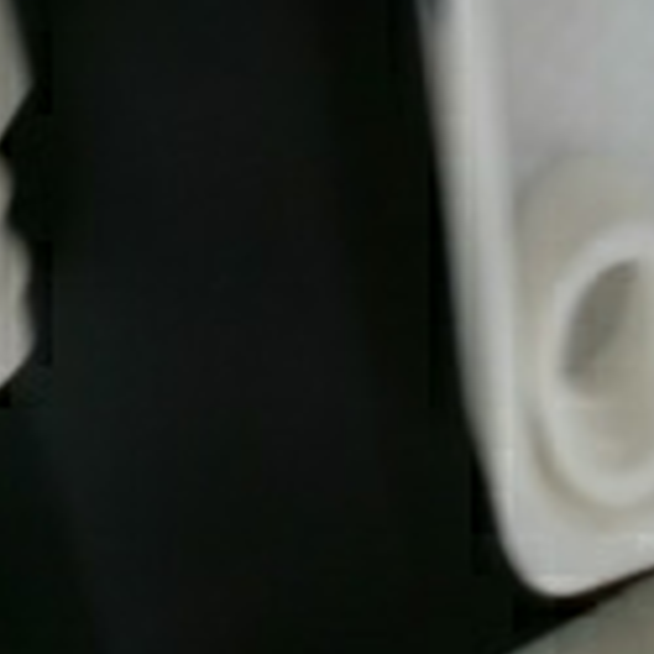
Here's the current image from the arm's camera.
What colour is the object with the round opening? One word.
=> White
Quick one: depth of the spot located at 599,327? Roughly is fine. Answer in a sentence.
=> It's about 7 inches away.
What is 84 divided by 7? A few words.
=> It is 12
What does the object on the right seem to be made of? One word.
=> Plastic
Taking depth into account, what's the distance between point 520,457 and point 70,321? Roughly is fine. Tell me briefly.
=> Straight line: 4 inches.
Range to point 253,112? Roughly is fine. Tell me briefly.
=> Estimated at 6 inches.
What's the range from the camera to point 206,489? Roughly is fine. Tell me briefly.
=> Somewhere near 7 inches.
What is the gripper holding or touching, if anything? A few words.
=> Nothing that can be seen
